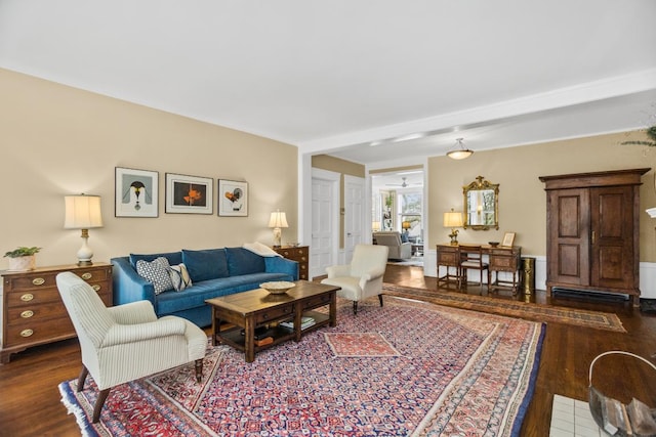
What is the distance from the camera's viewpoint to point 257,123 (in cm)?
502

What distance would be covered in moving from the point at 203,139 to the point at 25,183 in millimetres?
2097

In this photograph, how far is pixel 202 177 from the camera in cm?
473

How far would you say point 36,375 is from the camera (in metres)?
2.62

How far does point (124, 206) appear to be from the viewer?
3.94 m

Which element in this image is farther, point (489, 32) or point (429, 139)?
point (429, 139)

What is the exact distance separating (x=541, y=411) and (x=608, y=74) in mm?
3291

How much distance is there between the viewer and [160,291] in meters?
3.47

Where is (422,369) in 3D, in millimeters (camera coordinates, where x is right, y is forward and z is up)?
(784, 2670, -1254)

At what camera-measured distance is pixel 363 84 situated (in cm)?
356

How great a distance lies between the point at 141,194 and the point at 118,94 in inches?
47.7

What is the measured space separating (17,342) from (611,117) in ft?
24.4

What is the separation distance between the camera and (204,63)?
3.13 m

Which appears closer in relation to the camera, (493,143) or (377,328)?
(377,328)

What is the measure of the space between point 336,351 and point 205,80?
10.3 ft

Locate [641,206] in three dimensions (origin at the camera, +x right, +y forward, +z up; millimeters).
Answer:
(4964, 5121, 195)

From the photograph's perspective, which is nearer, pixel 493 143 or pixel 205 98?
pixel 205 98

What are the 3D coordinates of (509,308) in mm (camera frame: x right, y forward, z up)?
(2598, 4613, -1288)

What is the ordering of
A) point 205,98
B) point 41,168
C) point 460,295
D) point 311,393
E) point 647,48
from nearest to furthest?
point 311,393 < point 647,48 < point 41,168 < point 205,98 < point 460,295

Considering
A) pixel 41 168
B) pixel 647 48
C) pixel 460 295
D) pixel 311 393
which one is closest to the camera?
pixel 311 393

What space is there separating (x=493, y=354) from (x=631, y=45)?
2.94 metres

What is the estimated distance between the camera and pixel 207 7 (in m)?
2.31

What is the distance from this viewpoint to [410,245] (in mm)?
10227
